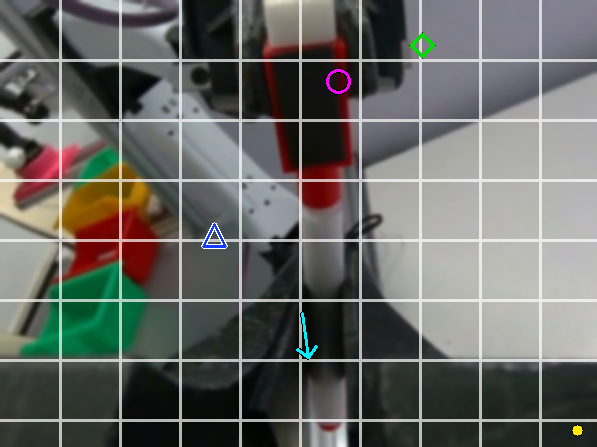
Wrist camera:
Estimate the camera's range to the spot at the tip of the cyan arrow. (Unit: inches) 4.0
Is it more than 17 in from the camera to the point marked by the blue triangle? Yes.
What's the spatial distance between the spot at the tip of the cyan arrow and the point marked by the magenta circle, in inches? 2.0
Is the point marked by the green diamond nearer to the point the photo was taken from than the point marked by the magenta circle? No.
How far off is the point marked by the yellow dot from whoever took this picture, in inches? 1.2
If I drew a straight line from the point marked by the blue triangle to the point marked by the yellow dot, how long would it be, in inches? 35.3
